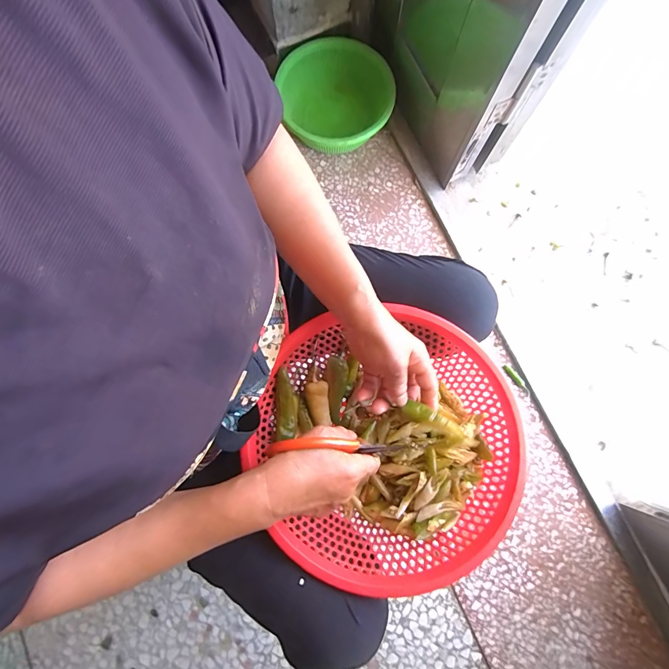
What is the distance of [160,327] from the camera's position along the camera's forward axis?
0.230 metres

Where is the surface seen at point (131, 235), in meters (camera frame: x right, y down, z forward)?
(-0.108, -0.053, 0.198)

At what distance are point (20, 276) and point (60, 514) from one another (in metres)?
0.140

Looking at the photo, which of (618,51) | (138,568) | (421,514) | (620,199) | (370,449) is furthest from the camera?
(620,199)

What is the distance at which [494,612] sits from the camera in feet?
2.491

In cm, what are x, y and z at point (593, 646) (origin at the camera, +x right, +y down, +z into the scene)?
(52.2, 63.0, 74.8)

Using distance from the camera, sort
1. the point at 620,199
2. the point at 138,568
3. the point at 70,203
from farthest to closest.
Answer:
1. the point at 620,199
2. the point at 138,568
3. the point at 70,203

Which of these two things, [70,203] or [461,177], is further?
[461,177]

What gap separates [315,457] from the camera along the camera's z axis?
0.339 metres

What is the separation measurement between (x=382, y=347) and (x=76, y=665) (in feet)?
3.146

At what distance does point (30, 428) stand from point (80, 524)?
79mm

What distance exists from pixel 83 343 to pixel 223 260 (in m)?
0.096

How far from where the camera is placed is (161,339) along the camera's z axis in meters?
0.233

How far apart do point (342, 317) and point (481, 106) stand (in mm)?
737

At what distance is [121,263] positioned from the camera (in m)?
0.197

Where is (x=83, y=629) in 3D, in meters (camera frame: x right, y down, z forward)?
(-0.516, 0.606, 0.762)

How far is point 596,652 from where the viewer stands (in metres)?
0.747

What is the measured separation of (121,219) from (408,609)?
88.3 centimetres

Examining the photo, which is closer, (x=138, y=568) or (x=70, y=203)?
(x=70, y=203)

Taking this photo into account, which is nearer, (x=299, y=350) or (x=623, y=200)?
(x=299, y=350)

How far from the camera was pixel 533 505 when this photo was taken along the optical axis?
796mm

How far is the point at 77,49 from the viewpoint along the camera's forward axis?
159mm

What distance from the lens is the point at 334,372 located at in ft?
1.507
